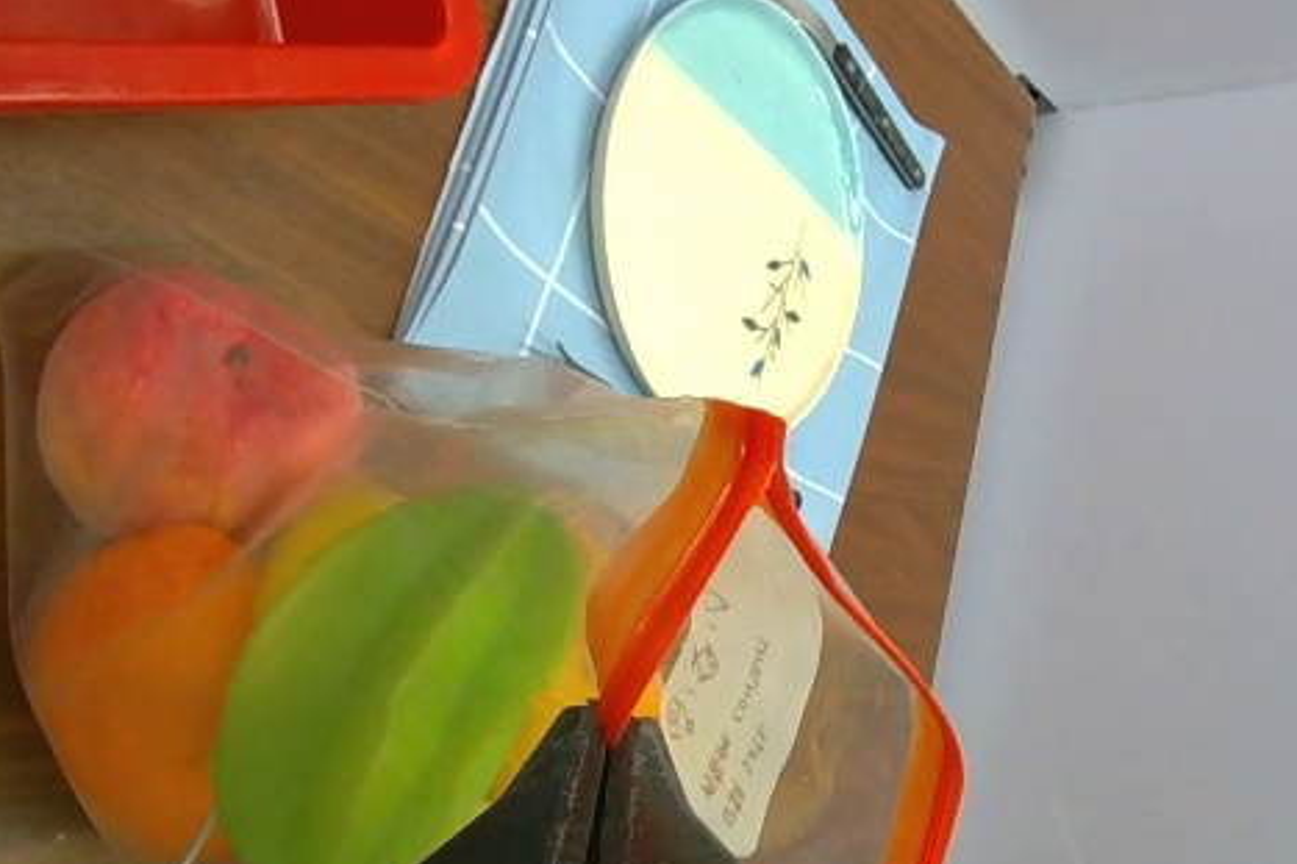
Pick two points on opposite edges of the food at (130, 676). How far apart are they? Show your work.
True size: about 6.5 cm
Edges: (99, 823), (161, 532)
Apparent size = sqrt((161 - 99)^2 + (823 - 532)^2) = 298 px
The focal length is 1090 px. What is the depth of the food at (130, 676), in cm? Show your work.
Depth = focal length * true size / apparent size = 1090 * 6.5 / 298 = 23.8 cm
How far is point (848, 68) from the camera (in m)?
0.574
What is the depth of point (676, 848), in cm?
9.5
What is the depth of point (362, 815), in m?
0.190
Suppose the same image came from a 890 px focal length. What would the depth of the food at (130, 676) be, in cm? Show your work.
Depth = focal length * true size / apparent size = 890 * 6.5 / 298 = 19.4 cm
